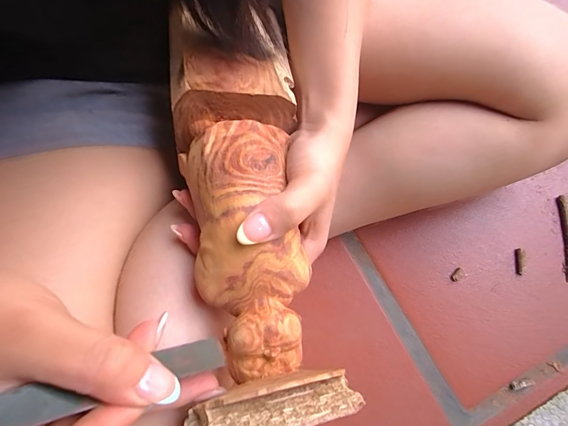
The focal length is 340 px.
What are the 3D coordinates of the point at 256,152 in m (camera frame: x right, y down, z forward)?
(-0.015, -0.036, 0.207)

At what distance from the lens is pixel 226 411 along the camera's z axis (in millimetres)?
157

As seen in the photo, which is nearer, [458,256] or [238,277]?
[238,277]

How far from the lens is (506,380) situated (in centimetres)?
34.1

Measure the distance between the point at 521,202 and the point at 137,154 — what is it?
41.8cm

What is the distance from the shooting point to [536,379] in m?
0.339

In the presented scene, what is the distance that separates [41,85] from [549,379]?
553 millimetres

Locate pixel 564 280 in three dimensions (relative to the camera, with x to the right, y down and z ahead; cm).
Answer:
(33.3, 8.0, 36.0)

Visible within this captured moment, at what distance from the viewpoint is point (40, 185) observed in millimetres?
244

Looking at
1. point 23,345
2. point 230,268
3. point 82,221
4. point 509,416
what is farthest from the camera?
point 509,416

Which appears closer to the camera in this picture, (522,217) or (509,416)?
(509,416)

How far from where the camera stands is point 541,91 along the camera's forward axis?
0.245m

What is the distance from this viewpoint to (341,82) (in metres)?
0.235

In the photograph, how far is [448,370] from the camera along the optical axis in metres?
0.349

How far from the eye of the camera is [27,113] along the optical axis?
0.893ft

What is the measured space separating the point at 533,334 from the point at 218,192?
0.384 m

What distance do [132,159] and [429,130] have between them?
0.243 meters

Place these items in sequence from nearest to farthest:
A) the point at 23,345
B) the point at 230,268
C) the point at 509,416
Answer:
the point at 23,345
the point at 230,268
the point at 509,416

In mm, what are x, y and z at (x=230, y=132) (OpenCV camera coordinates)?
(-32, -51, 217)

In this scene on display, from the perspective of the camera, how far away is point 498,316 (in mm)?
352

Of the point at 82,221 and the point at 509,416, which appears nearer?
the point at 82,221

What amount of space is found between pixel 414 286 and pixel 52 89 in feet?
1.242
